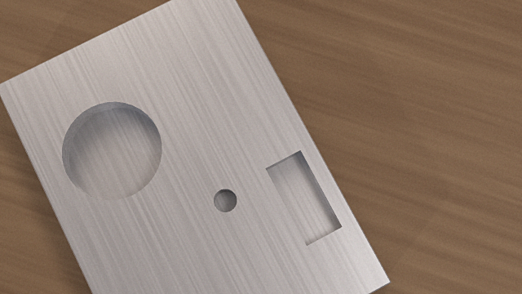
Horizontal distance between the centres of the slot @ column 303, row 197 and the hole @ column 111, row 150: 7.7 cm
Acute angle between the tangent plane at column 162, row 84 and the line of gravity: 90 deg
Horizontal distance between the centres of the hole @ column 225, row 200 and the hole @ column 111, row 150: 4.9 cm
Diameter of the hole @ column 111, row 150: 3.9 cm
